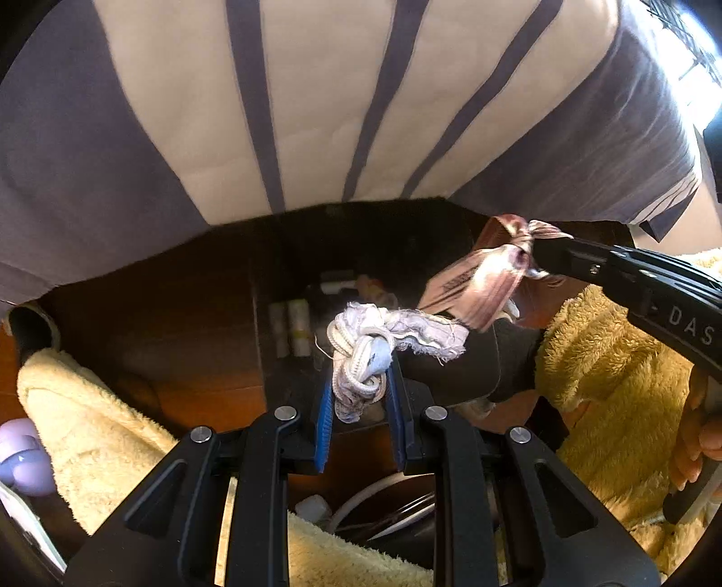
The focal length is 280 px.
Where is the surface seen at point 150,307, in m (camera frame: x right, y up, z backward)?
(-0.336, -0.027, -0.349)

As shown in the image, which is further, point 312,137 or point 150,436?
point 150,436

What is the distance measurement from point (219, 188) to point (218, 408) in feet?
1.129

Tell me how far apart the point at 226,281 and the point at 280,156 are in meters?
0.316

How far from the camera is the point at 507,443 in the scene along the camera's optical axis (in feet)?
0.199

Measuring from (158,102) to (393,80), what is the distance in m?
0.090

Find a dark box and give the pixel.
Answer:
(289,289)

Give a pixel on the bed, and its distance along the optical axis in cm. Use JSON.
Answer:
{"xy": [316, 113], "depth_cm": 9.8}

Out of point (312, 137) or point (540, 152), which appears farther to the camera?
point (540, 152)

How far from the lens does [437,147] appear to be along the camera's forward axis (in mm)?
147

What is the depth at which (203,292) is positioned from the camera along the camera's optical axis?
1.229 feet

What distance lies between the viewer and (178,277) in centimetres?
36.9

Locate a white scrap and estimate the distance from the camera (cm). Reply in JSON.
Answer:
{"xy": [336, 282], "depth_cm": 41.5}

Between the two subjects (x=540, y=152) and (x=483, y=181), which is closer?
(x=540, y=152)

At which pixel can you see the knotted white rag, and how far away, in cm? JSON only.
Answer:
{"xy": [361, 357], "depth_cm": 10.0}

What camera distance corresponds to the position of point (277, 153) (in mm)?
117

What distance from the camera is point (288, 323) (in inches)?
15.17

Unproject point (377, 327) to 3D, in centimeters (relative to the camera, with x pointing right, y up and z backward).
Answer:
(0.7, -1.6, -12.3)

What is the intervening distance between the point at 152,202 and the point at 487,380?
268 mm

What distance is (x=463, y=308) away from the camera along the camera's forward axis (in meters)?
0.125

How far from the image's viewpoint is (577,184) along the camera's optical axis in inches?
6.64
